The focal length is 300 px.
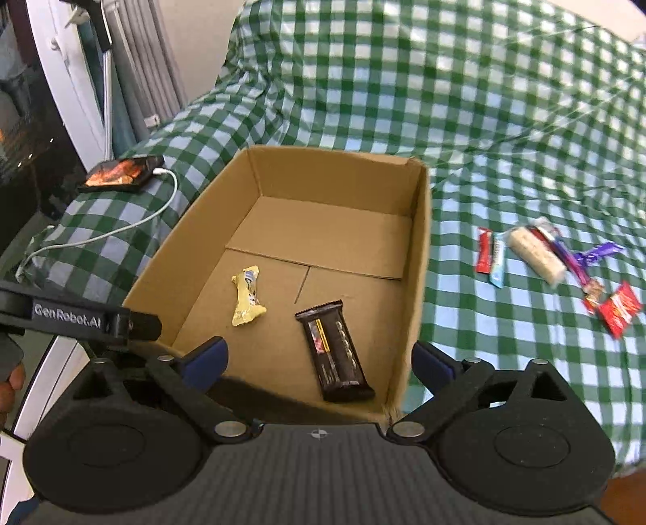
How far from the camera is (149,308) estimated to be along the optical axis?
30.2cm

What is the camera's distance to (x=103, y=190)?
1.174 feet

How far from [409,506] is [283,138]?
2.289 feet

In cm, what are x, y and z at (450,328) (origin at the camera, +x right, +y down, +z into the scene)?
(16.7, 7.4, 35.5)

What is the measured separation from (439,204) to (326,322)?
1.071 feet

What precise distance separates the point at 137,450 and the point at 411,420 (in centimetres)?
5.9

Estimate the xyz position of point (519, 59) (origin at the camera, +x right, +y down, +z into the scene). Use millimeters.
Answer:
(432, -456, 424)

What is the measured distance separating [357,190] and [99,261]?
0.381 m

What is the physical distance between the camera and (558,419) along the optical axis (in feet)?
0.155

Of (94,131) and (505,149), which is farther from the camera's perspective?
(94,131)

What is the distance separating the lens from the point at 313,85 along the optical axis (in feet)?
1.994

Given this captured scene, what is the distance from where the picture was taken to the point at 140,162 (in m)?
0.388

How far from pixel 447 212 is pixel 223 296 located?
39.4 cm

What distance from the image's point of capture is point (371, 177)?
0.427 m

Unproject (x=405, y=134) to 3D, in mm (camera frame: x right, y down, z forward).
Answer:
(193, -305, 614)

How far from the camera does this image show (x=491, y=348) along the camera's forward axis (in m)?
0.325

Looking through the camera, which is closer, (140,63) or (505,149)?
(505,149)

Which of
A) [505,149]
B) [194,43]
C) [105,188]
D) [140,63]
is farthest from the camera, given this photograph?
[194,43]

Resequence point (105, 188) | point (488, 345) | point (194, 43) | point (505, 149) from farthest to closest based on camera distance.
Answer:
point (194, 43)
point (505, 149)
point (105, 188)
point (488, 345)

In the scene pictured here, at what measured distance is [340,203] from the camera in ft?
1.584

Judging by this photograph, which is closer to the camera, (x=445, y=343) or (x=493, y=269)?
(x=445, y=343)

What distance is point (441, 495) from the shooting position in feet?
0.121

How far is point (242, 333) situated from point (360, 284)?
159 mm
